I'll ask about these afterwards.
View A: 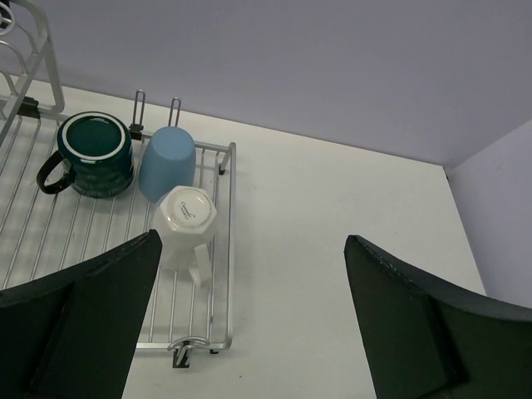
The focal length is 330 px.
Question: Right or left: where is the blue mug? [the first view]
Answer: Left.

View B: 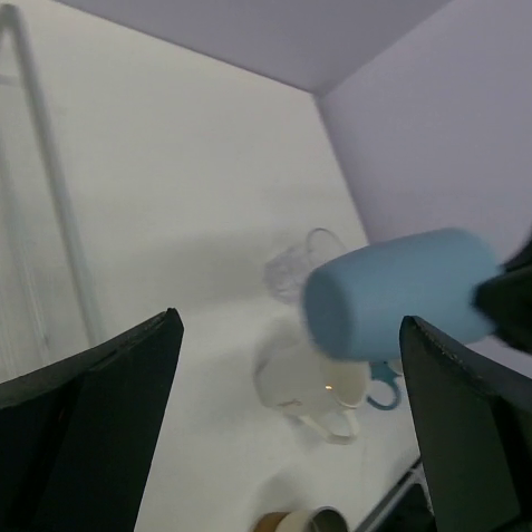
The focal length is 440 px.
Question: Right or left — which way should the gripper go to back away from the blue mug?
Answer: Left.

